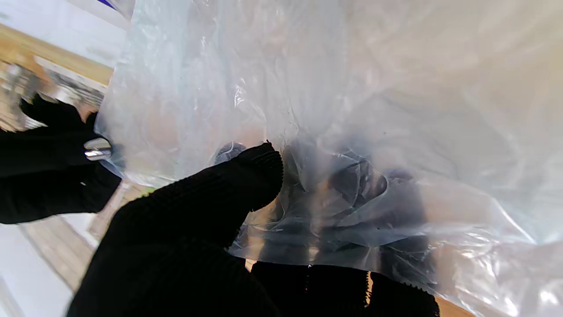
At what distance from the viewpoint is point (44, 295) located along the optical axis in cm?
46.1

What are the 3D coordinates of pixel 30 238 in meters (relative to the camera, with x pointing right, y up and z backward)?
(-0.544, -0.159, -0.523)

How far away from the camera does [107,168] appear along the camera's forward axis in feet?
0.616

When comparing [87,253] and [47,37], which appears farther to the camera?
[47,37]

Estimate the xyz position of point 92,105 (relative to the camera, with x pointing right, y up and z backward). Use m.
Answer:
(-0.400, 0.134, -0.522)

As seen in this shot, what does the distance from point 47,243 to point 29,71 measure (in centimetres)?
40.2

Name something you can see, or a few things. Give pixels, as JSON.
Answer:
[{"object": "film", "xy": [334, 88]}]

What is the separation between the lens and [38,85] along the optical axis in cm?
54.5

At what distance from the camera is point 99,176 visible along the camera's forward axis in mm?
190

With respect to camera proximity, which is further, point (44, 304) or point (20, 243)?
point (20, 243)

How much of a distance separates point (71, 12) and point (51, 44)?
9.3cm

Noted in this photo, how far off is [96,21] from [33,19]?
8.54 inches

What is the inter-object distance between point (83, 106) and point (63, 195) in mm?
451

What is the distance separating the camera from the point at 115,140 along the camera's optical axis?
183 millimetres

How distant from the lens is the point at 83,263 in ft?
1.466

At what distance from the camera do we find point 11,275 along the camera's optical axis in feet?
1.668

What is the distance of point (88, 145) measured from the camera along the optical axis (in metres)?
0.172
